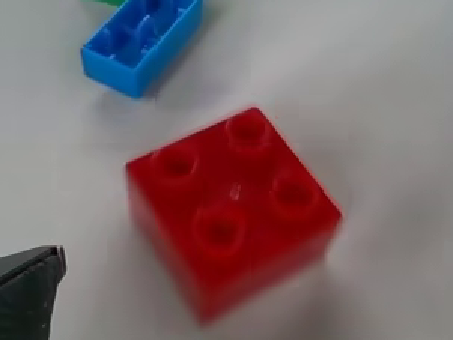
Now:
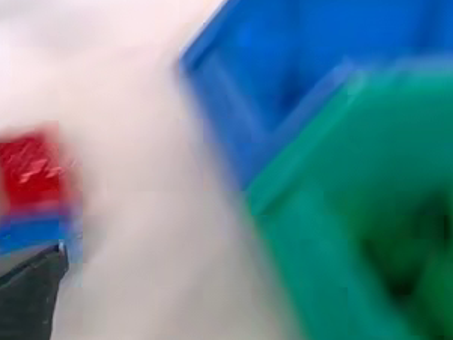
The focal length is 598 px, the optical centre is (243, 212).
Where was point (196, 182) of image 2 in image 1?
out of view
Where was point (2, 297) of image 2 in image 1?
on the gripper
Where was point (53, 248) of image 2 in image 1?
on the gripper
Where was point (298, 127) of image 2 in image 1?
out of view
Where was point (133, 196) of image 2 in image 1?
out of view
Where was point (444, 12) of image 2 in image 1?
out of view
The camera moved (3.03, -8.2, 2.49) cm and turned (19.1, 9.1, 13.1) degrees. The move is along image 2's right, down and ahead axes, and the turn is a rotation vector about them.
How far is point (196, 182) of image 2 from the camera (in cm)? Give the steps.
In image 1: out of view, so can't triangulate
Depth: about 28.2 cm
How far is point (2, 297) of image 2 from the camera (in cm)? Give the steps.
In image 1: it moves with the camera, so can't triangulate
Depth: about 7.5 cm
